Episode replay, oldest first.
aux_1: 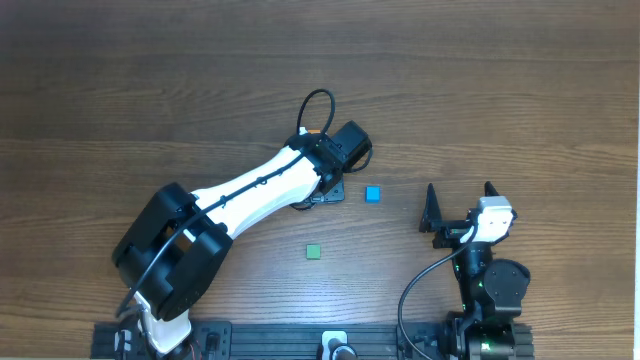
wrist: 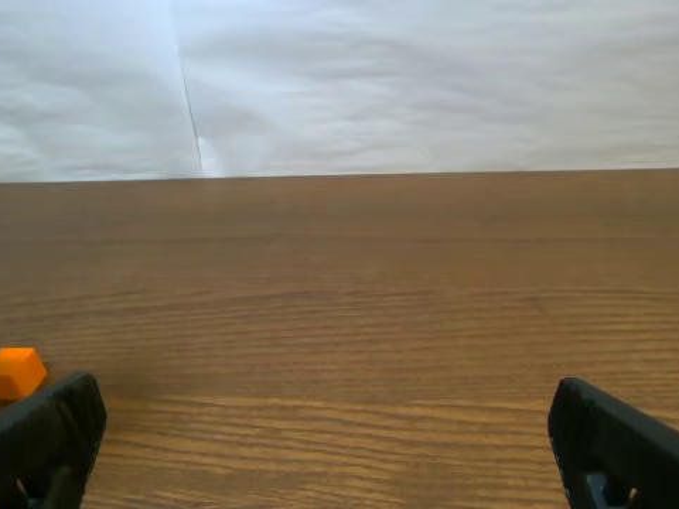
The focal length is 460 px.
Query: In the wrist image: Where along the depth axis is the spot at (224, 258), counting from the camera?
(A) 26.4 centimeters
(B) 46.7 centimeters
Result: B
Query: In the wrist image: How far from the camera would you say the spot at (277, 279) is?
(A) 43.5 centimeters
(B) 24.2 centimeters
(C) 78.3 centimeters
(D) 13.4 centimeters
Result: A
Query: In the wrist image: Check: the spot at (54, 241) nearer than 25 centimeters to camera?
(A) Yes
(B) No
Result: B
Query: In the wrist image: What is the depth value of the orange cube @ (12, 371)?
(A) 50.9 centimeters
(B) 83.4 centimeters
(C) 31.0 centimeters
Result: C
